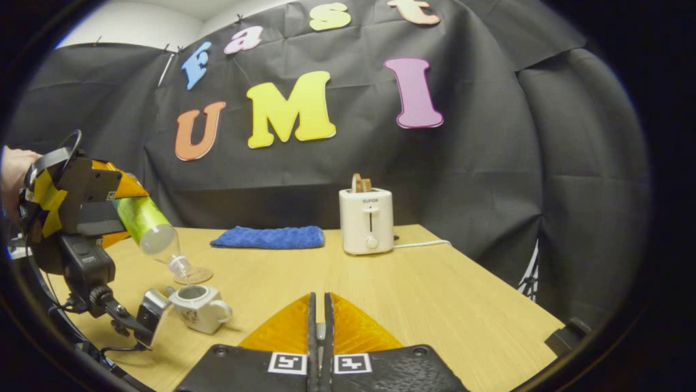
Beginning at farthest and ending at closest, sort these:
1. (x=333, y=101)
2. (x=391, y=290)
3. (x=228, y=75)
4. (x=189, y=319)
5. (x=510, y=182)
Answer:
(x=228, y=75) → (x=333, y=101) → (x=510, y=182) → (x=391, y=290) → (x=189, y=319)

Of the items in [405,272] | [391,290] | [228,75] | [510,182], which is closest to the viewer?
[391,290]

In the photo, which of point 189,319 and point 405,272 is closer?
point 189,319

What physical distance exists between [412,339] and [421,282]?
0.538 feet

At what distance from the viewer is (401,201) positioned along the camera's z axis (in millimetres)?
733

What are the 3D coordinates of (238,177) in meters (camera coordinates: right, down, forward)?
(-0.427, -0.086, 0.778)

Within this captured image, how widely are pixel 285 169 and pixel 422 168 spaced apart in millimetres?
481

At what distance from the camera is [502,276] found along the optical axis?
0.601 m

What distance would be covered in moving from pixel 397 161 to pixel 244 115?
25.39 inches

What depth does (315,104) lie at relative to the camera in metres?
0.729

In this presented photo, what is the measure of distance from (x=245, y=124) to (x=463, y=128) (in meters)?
0.823

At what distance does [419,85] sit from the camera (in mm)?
618

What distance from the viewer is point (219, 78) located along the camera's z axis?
0.793 m

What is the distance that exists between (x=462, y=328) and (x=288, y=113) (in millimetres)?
860

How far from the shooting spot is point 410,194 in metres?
0.722

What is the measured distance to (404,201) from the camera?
731 millimetres

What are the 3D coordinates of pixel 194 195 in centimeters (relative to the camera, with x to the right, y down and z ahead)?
(-68.5, -0.4, 80.3)

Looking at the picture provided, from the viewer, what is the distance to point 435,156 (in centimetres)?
67.0

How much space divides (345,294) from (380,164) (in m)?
0.498

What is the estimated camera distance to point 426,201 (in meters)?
0.716

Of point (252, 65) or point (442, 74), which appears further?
point (252, 65)

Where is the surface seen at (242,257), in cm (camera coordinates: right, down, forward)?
(-27.2, 18.2, 49.9)

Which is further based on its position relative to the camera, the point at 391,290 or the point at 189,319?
the point at 391,290
